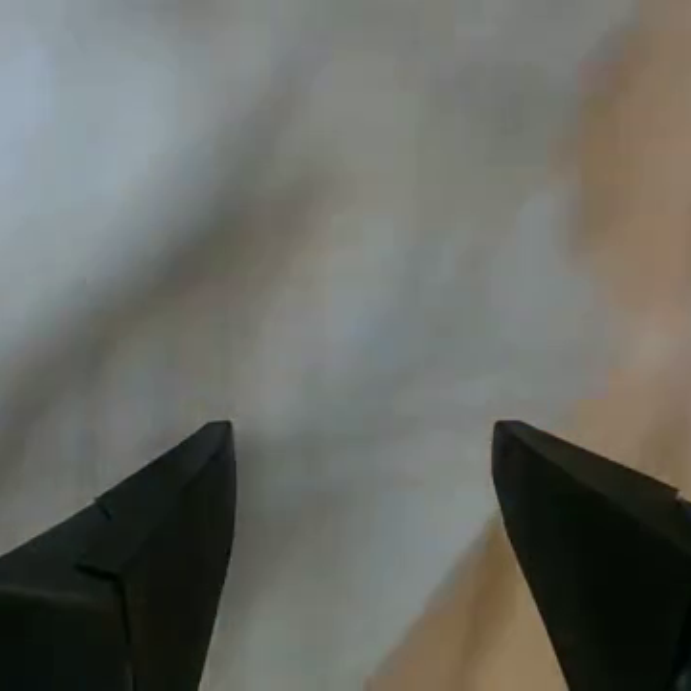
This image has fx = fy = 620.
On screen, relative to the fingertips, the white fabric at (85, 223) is higher.
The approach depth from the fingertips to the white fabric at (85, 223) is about 6.7 cm.
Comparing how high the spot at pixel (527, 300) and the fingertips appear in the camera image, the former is higher.
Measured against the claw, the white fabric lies left.
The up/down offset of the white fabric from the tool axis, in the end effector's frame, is 3.2 cm up.
